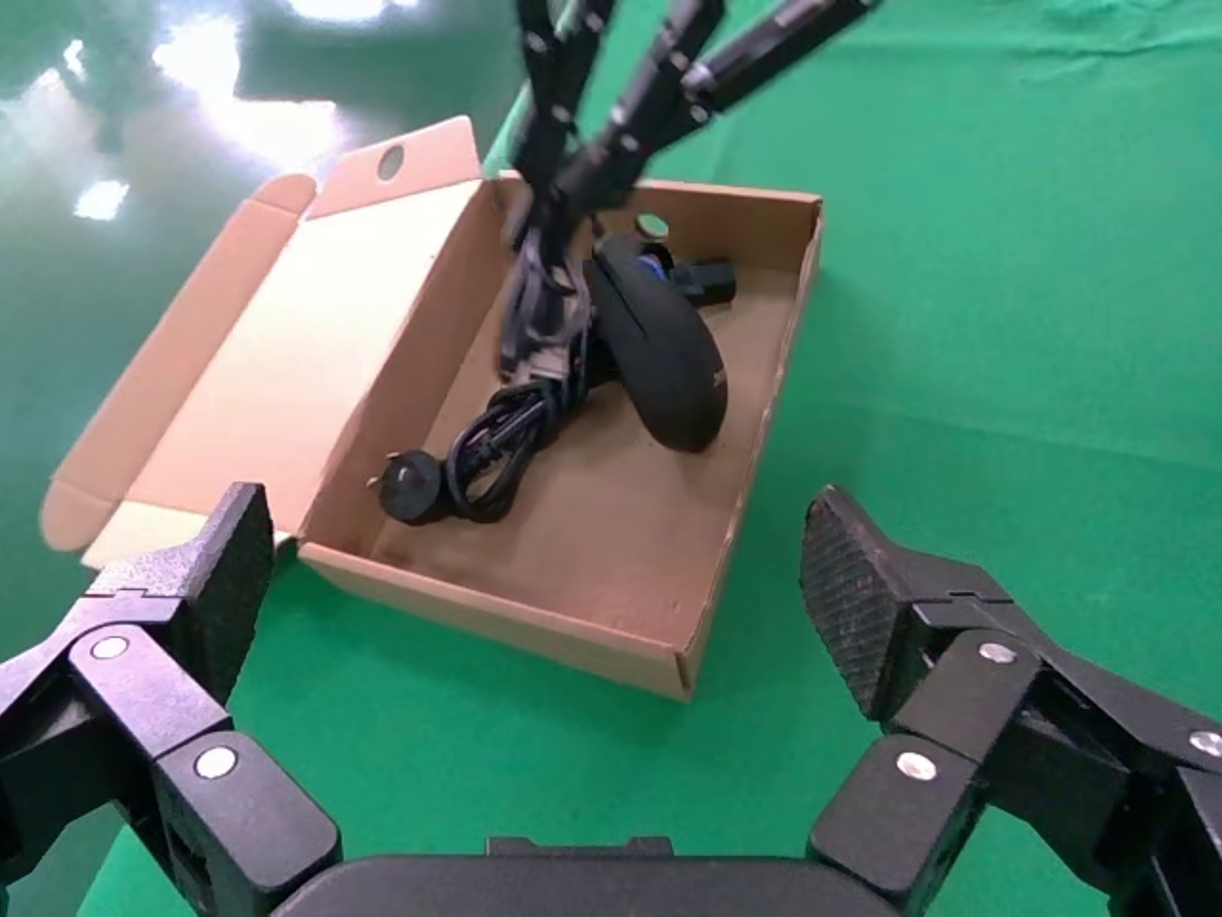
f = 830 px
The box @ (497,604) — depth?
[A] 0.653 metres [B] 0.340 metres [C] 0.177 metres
[B] 0.340 metres
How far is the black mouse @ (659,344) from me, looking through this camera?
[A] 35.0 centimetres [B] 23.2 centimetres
[A] 35.0 centimetres
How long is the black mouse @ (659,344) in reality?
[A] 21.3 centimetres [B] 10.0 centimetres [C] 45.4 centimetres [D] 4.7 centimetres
[B] 10.0 centimetres
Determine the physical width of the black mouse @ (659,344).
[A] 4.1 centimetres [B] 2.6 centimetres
[A] 4.1 centimetres
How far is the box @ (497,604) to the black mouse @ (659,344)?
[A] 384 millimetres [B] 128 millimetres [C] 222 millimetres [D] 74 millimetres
[B] 128 millimetres
